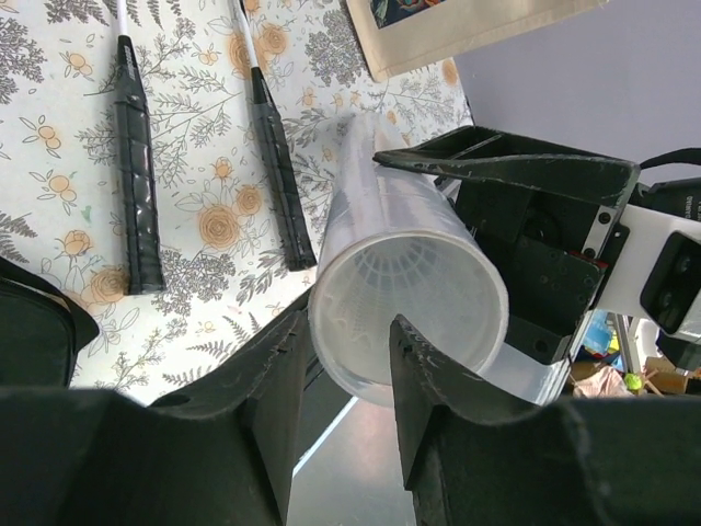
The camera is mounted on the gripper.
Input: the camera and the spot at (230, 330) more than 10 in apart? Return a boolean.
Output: True
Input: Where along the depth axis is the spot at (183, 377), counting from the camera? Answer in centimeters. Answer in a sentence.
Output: Measured from the camera, the spot at (183, 377) is 37.2 cm away.
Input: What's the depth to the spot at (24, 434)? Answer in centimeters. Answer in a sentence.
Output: The spot at (24, 434) appears at a camera distance of 3.2 cm.
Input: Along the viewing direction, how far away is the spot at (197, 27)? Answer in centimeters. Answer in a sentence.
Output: The spot at (197, 27) appears at a camera distance of 38.1 cm.
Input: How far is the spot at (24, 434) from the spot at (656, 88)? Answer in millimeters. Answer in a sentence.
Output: Measured point to point, the spot at (24, 434) and the spot at (656, 88) are 759 mm apart.
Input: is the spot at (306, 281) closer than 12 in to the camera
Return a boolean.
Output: False
